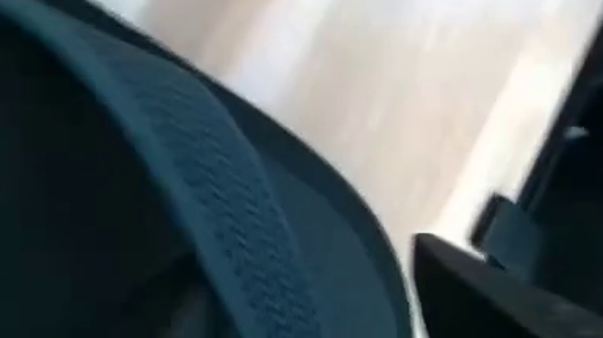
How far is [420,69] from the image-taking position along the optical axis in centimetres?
16.9

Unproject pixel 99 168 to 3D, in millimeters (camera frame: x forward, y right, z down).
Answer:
(109, -44, 0)

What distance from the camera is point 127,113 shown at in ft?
0.251

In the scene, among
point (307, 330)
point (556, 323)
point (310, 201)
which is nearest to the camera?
point (556, 323)

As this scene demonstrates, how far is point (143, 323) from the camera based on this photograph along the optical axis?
0.066m

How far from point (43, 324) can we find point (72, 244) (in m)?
0.020

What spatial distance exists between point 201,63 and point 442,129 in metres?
0.094

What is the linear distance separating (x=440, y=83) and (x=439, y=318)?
0.335 ft

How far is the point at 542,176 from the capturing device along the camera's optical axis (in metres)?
0.223

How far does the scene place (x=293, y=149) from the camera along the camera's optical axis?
5.49 inches

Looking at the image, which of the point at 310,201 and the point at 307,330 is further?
the point at 310,201

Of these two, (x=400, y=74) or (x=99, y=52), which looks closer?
(x=99, y=52)

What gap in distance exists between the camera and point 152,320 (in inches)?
2.63

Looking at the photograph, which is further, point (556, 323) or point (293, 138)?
point (293, 138)

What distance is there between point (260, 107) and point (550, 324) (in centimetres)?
9.1

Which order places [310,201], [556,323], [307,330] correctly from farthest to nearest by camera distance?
1. [310,201]
2. [307,330]
3. [556,323]

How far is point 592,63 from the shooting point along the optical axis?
8.91 inches

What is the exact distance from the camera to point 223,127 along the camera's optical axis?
0.091 m

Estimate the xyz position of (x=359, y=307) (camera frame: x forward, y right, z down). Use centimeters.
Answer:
(15.9, 1.8, 4.3)

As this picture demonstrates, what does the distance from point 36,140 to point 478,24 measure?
0.149 metres

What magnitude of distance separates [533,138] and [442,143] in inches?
2.20

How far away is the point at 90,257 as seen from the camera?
0.113 m

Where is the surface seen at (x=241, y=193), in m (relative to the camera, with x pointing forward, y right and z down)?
(0.090, -0.011, 0.004)
